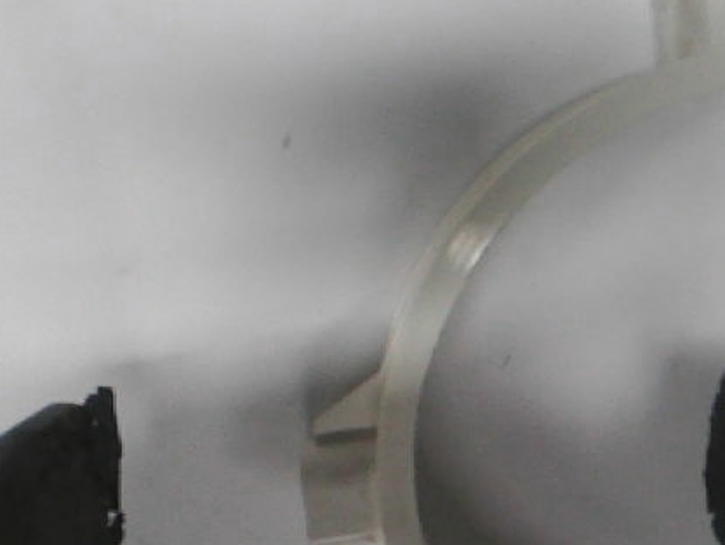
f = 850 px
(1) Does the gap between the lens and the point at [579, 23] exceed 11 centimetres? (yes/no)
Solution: Yes.
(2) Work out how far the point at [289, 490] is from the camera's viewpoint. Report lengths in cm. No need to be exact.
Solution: Somewhere near 15 centimetres.
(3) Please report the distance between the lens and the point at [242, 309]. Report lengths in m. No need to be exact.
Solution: I'd estimate 0.14 metres.
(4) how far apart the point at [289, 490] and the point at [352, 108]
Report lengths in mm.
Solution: ~65 millimetres
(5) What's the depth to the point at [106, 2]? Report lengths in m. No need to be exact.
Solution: Maybe 0.14 metres.
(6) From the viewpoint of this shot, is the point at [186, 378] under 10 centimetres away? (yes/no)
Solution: No.
